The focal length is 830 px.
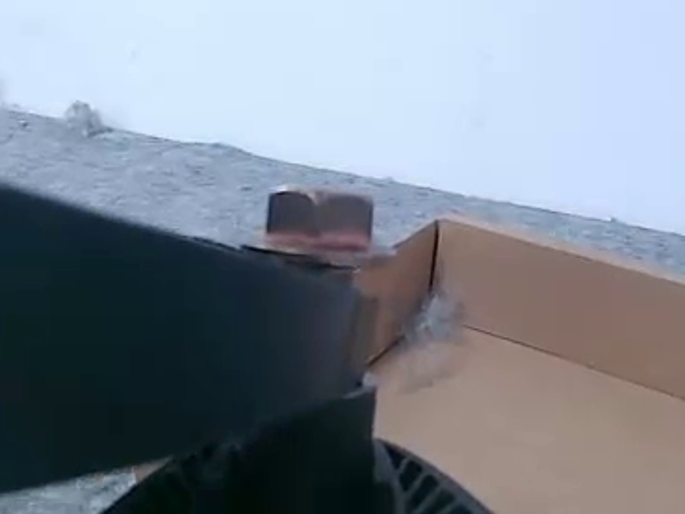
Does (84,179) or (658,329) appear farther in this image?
(84,179)

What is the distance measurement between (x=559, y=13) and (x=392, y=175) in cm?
12.8

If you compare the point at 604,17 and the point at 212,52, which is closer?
the point at 604,17

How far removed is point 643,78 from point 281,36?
201 mm

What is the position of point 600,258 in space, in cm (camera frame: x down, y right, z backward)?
(0.1, 8.8, -28.5)

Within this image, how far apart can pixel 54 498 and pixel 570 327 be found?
178 millimetres

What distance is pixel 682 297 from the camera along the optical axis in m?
0.271

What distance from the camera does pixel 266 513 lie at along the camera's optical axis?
0.113 meters

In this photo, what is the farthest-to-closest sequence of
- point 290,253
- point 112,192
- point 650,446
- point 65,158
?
1. point 65,158
2. point 112,192
3. point 650,446
4. point 290,253

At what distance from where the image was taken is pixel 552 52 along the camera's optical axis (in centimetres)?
42.3

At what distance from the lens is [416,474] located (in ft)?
0.383

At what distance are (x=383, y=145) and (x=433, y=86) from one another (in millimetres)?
47

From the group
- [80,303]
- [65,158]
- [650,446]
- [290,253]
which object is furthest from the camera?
[65,158]

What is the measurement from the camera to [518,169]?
0.452 meters

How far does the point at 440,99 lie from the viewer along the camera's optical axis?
457 millimetres

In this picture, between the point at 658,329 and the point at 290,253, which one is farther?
the point at 658,329

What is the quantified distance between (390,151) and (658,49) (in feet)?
0.499

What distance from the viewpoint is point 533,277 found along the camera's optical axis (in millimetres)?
297

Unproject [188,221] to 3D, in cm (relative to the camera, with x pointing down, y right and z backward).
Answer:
(-1.7, -7.6, -41.5)

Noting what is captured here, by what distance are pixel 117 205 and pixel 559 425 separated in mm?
260

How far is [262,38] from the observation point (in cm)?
49.2

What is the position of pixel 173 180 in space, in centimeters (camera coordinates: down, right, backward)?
(-4.2, -9.3, -46.6)

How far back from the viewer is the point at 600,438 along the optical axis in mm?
257
